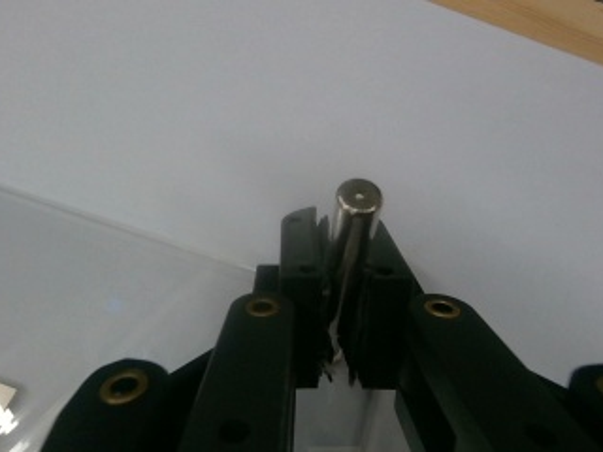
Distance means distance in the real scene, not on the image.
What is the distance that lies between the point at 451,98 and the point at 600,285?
0.286 feet

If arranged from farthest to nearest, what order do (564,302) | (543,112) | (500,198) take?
(543,112) → (500,198) → (564,302)

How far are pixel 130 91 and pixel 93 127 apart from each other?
2.5 cm

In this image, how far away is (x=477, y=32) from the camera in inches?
7.60

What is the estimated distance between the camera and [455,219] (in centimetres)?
13.6

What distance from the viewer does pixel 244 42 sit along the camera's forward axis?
0.636ft

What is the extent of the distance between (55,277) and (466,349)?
0.121 m

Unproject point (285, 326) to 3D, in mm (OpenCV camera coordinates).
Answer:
(-3, 16, 66)

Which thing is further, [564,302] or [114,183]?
[114,183]

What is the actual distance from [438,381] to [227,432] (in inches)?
1.24

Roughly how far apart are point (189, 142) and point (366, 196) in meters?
0.107

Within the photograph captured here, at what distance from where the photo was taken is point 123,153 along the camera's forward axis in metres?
0.155

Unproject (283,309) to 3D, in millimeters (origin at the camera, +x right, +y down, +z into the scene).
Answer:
(-3, 14, 71)

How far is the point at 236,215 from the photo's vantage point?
0.138 metres

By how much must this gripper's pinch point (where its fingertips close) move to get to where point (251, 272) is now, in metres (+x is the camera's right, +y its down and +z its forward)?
(-0.020, 0.008, 0.014)

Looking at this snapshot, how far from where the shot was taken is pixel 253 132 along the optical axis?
16.0 centimetres

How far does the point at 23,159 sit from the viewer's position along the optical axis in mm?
155

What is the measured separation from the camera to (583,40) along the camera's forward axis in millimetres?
221

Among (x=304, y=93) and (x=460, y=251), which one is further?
(x=304, y=93)

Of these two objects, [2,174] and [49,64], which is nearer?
[2,174]

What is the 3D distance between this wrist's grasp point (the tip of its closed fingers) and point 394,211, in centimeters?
3.8

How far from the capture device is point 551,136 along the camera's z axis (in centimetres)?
15.6

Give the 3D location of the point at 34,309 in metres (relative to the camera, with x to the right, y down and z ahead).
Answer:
(-0.081, 0.025, 0.120)

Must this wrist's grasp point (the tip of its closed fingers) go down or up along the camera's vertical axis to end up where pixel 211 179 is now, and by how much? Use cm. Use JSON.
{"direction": "up", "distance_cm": 2.3}

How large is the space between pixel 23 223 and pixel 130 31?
0.117 meters

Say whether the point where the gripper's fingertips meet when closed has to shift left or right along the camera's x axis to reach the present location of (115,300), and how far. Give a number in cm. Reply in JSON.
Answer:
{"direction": "left", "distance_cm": 6.1}

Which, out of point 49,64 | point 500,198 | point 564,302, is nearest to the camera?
point 564,302
